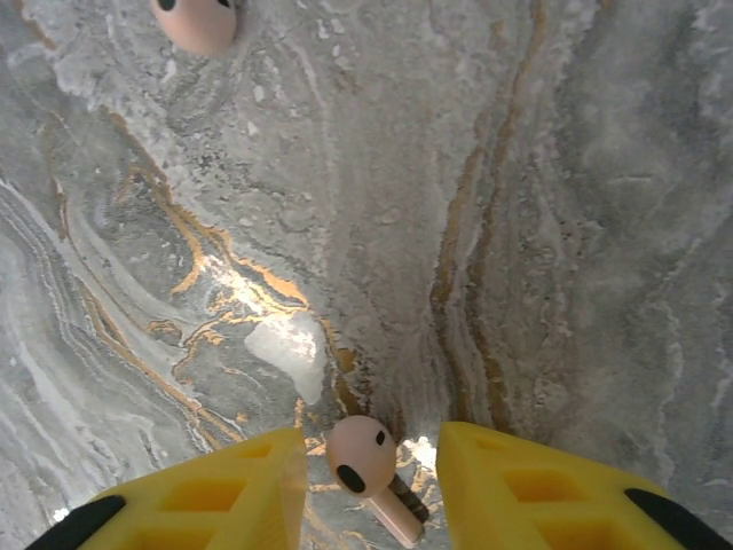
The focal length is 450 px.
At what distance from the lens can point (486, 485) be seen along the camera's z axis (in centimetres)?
6.5

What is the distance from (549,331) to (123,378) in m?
0.104

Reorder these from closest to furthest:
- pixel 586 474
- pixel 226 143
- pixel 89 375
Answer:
pixel 586 474, pixel 226 143, pixel 89 375

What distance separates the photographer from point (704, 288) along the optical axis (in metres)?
0.074

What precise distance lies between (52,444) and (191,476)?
0.295 ft

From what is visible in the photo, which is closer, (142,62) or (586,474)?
(586,474)

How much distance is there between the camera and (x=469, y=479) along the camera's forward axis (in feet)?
0.229

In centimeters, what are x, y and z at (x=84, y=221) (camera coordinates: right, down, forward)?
(-6.9, -1.3, 10.8)

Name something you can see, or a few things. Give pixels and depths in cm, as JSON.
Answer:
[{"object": "pinkish-white earbud", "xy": [357, 455], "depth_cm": 8.6}]

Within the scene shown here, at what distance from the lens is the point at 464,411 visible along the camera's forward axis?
9.1 centimetres

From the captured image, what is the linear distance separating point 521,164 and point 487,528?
2.26 inches

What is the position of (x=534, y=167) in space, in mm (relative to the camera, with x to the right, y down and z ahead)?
(29, -19, 77)

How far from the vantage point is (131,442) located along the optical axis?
0.396ft

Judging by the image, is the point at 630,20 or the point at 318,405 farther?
the point at 318,405

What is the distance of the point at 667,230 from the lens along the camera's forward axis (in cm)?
7.3

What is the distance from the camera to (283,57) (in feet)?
0.279

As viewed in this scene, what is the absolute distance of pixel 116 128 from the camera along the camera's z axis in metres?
0.099

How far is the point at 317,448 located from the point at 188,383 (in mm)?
36
